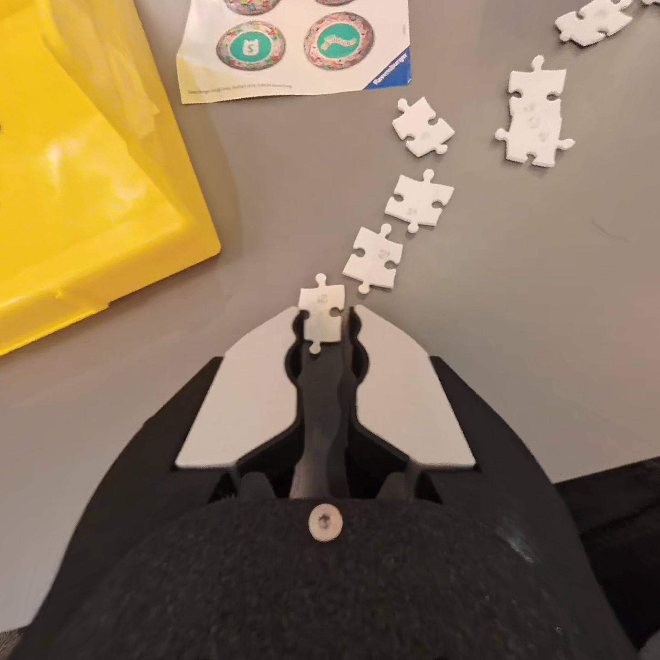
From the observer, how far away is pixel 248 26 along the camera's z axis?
188mm

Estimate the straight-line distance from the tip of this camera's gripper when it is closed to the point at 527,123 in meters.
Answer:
0.151

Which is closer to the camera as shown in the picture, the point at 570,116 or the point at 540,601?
the point at 540,601

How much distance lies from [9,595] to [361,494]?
0.184m

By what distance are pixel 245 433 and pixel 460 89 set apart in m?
0.216

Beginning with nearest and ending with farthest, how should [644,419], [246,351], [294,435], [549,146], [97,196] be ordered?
[294,435] → [246,351] → [644,419] → [549,146] → [97,196]

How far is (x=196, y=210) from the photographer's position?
134mm

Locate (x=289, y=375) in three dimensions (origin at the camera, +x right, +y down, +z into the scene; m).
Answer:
(-0.013, 0.015, 0.090)

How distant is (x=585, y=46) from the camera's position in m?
0.159

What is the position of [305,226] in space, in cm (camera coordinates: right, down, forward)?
(-1.4, -5.9, 15.9)

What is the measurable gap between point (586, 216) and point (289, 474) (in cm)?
19.8

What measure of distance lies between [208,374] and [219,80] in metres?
0.201

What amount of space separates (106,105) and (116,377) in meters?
0.132

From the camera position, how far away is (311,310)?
0.147 metres

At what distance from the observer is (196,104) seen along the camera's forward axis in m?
0.184

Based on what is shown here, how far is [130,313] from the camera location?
0.162 m

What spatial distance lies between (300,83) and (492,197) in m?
0.139

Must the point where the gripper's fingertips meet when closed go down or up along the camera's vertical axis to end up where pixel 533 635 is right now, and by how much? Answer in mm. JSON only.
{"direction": "down", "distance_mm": 51}

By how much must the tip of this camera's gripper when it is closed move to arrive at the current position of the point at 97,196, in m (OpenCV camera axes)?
(-0.147, -0.075, 0.033)

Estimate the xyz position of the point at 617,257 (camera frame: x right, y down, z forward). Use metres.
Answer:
(0.141, -0.036, 0.136)

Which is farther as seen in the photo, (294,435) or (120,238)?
(120,238)

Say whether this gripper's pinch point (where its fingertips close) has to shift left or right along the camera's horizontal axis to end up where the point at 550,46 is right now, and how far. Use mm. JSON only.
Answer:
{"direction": "right", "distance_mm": 130}

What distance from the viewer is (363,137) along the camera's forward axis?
0.166 metres

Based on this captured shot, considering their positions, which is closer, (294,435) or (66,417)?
(294,435)

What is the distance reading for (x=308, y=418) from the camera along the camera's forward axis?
13.9cm

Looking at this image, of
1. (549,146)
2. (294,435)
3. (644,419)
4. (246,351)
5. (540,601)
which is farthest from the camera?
(549,146)

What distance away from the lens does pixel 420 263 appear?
0.485 feet
